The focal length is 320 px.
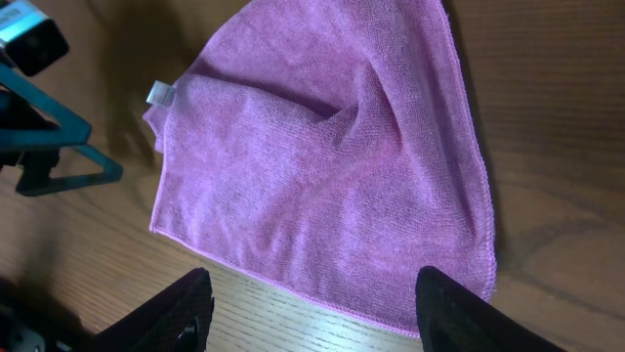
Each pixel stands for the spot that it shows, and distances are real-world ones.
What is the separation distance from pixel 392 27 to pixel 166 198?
0.765ft

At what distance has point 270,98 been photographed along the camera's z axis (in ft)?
0.766

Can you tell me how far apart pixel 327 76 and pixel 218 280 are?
0.624ft

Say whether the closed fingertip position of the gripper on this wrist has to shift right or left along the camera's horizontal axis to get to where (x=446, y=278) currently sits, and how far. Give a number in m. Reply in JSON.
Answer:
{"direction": "right", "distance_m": 0.036}

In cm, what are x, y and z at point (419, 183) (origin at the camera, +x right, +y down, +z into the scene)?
(7.1, 0.6, 20.4)

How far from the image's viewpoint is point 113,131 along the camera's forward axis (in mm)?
332

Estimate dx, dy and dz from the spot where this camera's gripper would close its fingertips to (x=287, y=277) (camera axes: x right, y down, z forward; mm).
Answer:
(-17, 44, 148)

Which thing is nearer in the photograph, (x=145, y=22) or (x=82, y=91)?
(x=145, y=22)

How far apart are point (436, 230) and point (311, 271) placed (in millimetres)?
94

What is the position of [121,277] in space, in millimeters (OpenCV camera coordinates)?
(-189, 103, 315)

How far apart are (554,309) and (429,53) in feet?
0.562

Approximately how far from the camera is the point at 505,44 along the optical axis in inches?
7.73

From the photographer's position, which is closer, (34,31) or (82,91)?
(34,31)

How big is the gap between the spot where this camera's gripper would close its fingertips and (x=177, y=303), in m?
0.037

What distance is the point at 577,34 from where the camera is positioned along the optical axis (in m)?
0.183

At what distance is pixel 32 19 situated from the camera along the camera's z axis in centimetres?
23.1

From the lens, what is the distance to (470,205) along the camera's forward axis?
19.9 centimetres

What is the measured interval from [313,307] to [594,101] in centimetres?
22.0

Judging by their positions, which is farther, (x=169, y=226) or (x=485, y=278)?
(x=169, y=226)

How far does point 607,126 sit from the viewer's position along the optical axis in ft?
0.573

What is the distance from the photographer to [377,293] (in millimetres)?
218

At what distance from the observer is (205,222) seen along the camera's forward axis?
0.893ft

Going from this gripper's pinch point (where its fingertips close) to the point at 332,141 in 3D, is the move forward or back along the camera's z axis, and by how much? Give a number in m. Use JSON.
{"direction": "forward", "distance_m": 0.115}

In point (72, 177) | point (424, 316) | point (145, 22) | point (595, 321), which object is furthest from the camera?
point (145, 22)

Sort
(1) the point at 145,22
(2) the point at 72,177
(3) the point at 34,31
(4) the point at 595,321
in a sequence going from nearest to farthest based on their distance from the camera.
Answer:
(4) the point at 595,321, (3) the point at 34,31, (2) the point at 72,177, (1) the point at 145,22

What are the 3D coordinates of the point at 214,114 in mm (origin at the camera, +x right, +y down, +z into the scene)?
(-76, -47, 251)

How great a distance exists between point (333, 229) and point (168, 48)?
238mm
